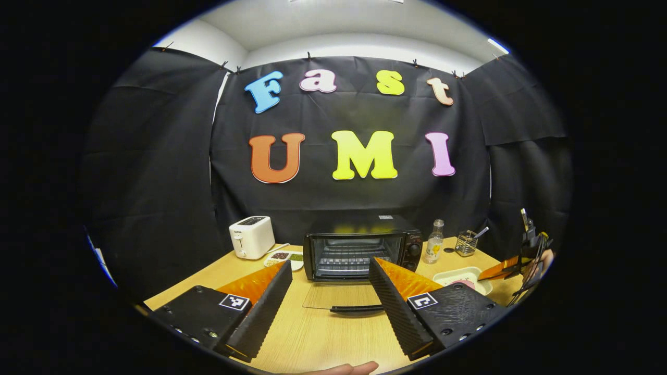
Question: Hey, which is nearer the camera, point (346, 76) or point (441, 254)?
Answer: Point (441, 254) is closer to the camera.

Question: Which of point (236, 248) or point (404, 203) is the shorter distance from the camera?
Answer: Point (236, 248).

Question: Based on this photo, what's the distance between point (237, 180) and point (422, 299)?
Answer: About 1.008 metres.

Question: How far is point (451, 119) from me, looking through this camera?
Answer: About 0.803 metres.

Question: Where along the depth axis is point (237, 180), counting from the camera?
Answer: Maybe 0.858 metres.

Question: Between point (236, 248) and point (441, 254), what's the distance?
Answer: About 0.861 metres apart.

